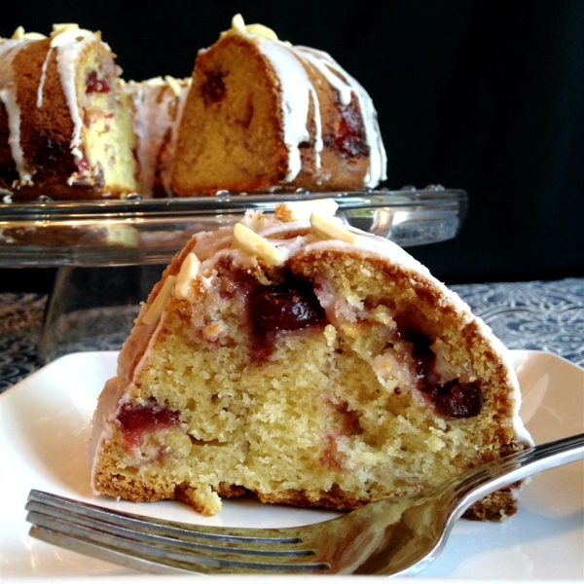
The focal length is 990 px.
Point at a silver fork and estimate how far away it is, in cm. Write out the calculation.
Pixel: (291, 547)
Edge pixels: (34, 535), (583, 457)
Apparent size = sqrt((583 - 34)^2 + (535 - 457)^2) = 555 px
True size: about 10.5 cm
Distance = focal length * true size / apparent size = 990 * 10.5 / 555 = 18.7 cm
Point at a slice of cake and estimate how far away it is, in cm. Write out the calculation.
Pixel: (304, 375)
Edge pixels: (105, 386), (510, 371)
Apparent size = sqrt((510 - 105)^2 + (386 - 371)^2) = 405 px
True size: about 8.5 cm
Distance = focal length * true size / apparent size = 990 * 8.5 / 405 = 20.8 cm
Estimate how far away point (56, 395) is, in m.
0.246
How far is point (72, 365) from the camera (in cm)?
26.0
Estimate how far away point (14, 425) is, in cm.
22.4
